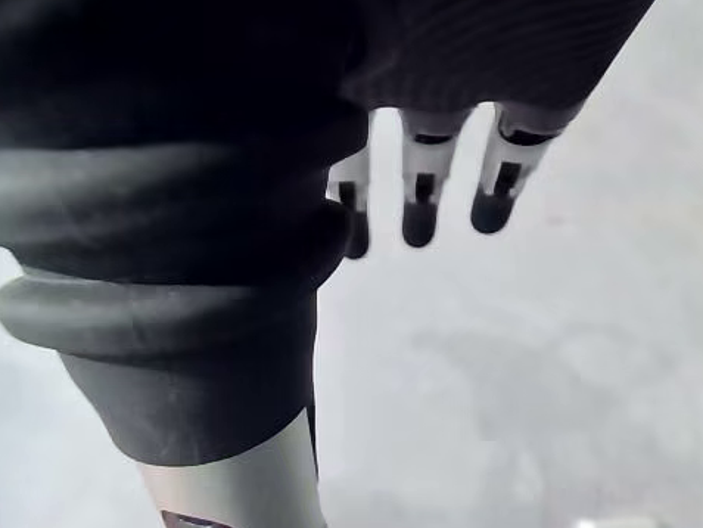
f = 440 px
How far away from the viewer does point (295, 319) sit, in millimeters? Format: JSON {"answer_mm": 68}
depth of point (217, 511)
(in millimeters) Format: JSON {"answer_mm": 71}
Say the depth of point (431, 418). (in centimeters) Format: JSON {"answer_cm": 29.9}
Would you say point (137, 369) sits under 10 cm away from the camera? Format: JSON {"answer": true}
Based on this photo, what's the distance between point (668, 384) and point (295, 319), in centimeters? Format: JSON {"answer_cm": 45.7}
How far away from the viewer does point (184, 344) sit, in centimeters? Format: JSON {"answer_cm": 5.8}
